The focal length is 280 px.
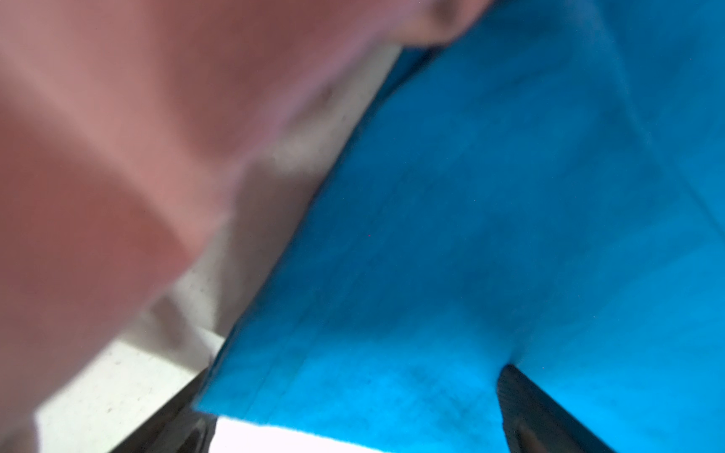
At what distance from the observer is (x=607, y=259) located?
0.07 m

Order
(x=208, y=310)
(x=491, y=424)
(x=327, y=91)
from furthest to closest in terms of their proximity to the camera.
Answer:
(x=491, y=424), (x=208, y=310), (x=327, y=91)

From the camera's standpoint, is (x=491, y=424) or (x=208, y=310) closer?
(x=208, y=310)

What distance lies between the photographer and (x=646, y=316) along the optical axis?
84mm

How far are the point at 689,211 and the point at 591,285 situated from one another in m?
0.03

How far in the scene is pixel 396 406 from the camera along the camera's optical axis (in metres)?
0.09

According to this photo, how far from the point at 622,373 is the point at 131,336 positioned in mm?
158

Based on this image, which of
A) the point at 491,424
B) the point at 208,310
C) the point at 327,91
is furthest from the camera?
the point at 491,424

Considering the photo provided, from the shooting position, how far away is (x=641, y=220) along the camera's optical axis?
0.07m

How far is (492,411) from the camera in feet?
0.33

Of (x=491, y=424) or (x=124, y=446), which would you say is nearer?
(x=124, y=446)

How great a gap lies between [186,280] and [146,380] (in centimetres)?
4.7

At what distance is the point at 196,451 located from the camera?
0.08 metres

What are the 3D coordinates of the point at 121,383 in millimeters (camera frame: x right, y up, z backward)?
(-83, -51, -97)

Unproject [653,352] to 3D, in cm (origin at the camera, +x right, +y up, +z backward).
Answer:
(9.2, -3.7, -9.0)

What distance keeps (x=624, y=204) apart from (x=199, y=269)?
0.354ft

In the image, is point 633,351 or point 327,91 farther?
point 633,351

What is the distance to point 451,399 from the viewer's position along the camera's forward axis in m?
0.10

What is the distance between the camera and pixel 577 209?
69 millimetres

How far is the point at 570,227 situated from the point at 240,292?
0.291ft

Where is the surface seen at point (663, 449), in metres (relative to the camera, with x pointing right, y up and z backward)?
(0.118, -0.082, -0.113)

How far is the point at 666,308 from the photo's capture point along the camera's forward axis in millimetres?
82

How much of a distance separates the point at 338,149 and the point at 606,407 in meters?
0.13
